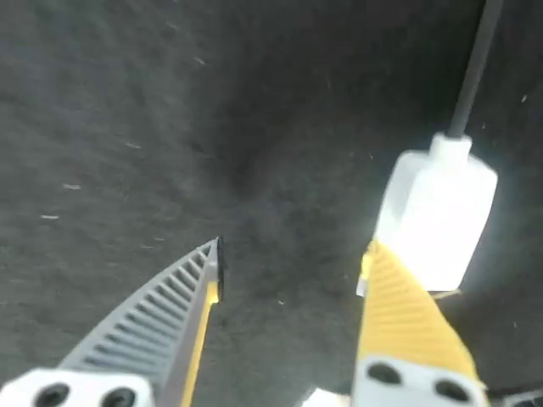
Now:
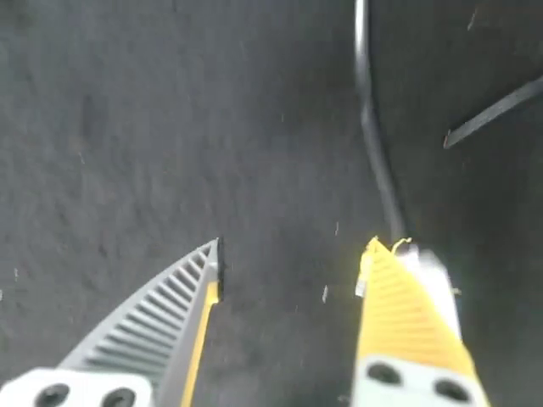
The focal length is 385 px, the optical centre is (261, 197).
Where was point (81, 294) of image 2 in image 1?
[151, 189]
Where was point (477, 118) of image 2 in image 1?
out of view
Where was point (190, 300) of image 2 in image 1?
on the gripper
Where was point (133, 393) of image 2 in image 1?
on the gripper
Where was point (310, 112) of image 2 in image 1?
out of view
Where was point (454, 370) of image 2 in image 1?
on the gripper
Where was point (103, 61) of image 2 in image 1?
out of view
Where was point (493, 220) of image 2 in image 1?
out of view
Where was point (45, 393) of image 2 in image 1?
on the gripper
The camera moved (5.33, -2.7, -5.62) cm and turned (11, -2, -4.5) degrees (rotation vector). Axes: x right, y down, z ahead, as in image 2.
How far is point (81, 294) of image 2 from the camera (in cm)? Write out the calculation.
In image 1: (151, 189)
Lens distortion: small
Corrected for the turn = (151, 189) rotated by (-11, 2, 4.5) degrees = (162, 255)
Shift in x = 162 - 81 = 81 px
Pixels from centre = 162 - 261 = -99 px
Depth = (focal length * move right - pixels from centre * move ahead) / shift = (385 * 5.33 - (-99) * (-5.62)) / 81 = (2052.05 - 556.38) / 81 = 1495.67 / 81 = 18.5 cm
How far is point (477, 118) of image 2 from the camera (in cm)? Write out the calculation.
In image 1: out of view, so can't triangulate
Depth ~ 16.3 cm
